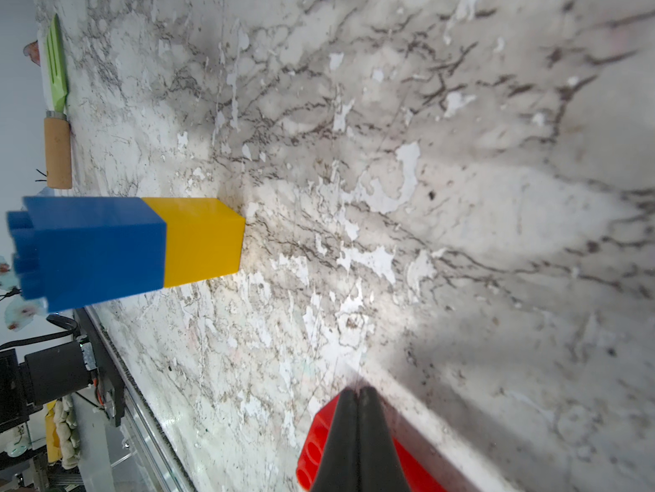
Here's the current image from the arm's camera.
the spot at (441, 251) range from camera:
9 cm
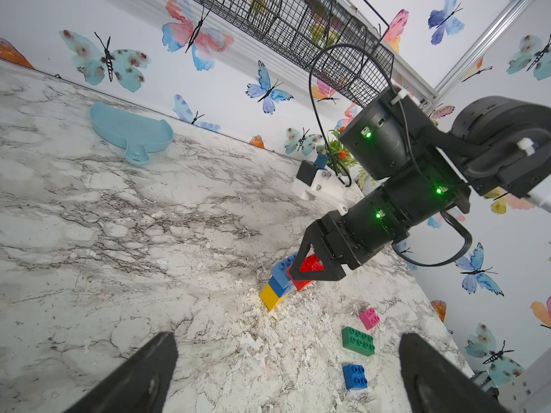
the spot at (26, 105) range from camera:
43 cm
